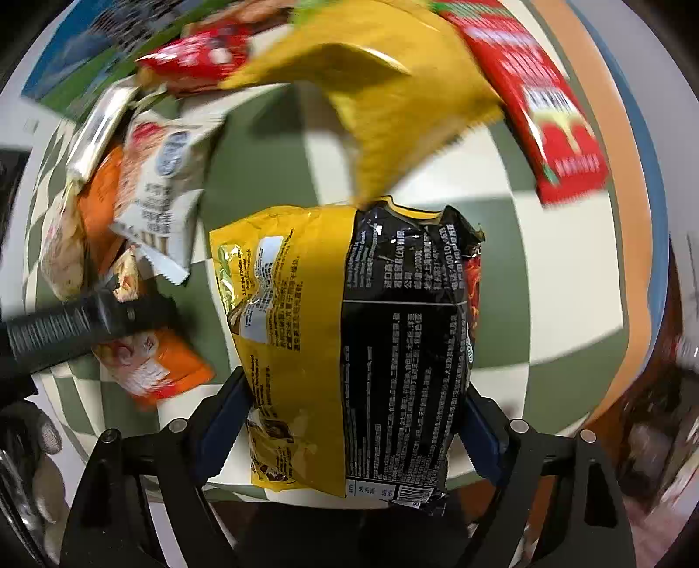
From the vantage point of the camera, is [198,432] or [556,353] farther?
[556,353]

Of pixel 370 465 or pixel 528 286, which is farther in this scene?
pixel 528 286

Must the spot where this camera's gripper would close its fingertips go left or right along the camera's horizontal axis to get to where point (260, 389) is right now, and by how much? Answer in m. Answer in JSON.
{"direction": "left", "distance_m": 0.034}

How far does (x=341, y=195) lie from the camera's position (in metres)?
0.123

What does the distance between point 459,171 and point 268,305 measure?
0.355 ft

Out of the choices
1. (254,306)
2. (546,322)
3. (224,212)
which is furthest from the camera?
(224,212)

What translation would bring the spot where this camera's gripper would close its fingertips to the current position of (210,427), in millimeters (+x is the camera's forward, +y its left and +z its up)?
(-60, 44, -4)

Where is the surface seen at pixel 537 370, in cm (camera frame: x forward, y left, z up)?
(11.4, -10.0, -4.0)

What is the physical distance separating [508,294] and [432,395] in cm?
7.1

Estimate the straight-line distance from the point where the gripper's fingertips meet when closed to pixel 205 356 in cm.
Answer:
8.6

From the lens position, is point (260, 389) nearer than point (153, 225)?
Yes

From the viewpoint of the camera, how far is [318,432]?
9.4 cm

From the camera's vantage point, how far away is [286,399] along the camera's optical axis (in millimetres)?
93

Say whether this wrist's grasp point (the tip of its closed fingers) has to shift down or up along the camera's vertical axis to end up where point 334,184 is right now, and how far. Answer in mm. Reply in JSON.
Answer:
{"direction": "up", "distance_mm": 90}

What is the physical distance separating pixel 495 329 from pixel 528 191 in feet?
0.247

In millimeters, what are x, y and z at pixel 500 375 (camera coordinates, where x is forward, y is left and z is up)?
(117, -77, -41)

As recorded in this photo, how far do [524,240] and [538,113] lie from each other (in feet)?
0.264

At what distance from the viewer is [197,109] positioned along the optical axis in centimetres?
13.8

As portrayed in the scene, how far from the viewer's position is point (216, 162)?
5.45 inches

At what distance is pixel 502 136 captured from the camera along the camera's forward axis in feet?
0.366

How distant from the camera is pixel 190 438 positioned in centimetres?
6.2

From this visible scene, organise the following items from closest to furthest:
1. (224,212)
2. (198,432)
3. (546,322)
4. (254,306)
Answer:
(198,432) → (254,306) → (546,322) → (224,212)

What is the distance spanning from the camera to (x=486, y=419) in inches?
2.85

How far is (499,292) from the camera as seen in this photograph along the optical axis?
117mm

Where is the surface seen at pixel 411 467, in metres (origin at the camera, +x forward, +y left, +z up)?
(0.089, -0.025, -0.068)

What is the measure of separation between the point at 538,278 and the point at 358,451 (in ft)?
0.385

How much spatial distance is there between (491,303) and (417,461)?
79mm
